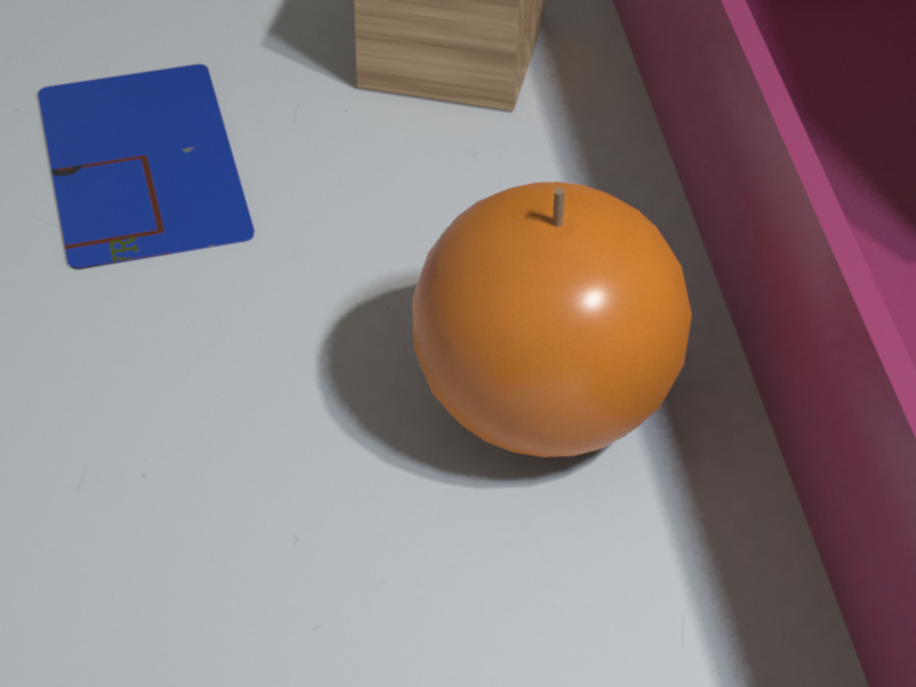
the card at (142, 166) to the spot at pixel (778, 161) dist: 20.0 centimeters
the card at (142, 166) depth from viewpoint: 54.6 centimeters
Distance (the spot at pixel (879, 631), the spot at pixel (156, 318)): 21.4 centimeters
the spot at pixel (464, 250) z-depth: 43.7 centimeters
the spot at pixel (778, 161) distance to camera: 44.8 centimeters
camera depth of the spot at pixel (402, 151): 55.4 centimeters
distant one of the spot at pixel (433, 233), the spot at pixel (879, 631): The spot at pixel (433, 233)
